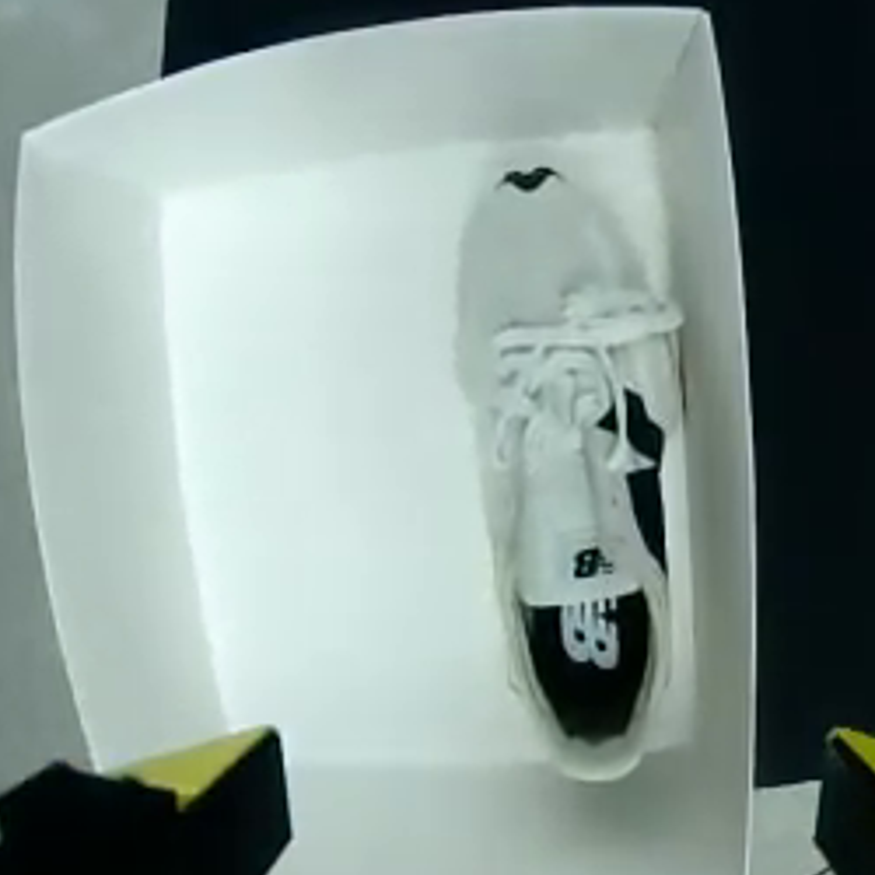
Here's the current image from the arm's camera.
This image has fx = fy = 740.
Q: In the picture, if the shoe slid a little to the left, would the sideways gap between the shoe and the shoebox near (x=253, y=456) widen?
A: no
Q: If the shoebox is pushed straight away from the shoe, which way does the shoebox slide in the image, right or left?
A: left
